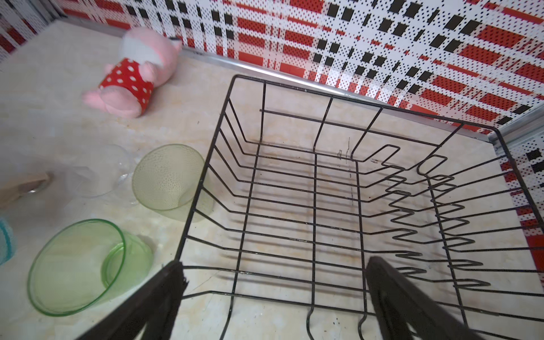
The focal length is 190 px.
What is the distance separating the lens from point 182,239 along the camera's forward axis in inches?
7.52

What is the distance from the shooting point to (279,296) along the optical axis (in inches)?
10.94

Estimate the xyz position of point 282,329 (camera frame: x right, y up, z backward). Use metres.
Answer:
(0.009, -0.211, -0.262)

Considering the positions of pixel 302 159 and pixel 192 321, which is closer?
pixel 192 321

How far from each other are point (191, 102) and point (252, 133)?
0.150 m

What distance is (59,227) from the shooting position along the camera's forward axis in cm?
28.4

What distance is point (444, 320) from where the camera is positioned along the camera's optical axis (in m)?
0.063

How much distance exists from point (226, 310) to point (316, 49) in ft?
1.699

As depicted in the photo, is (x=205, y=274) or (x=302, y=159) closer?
(x=205, y=274)

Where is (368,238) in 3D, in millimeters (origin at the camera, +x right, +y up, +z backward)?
(160, -117, -328)

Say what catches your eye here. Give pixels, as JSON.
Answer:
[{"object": "green cup", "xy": [74, 265]}]

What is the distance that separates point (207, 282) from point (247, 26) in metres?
0.500

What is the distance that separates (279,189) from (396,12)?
1.263 feet

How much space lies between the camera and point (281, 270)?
0.958 feet

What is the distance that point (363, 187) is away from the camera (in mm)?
367

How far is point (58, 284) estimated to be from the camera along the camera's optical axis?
0.671 feet

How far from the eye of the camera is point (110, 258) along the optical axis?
274 mm

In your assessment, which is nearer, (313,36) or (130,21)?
(313,36)
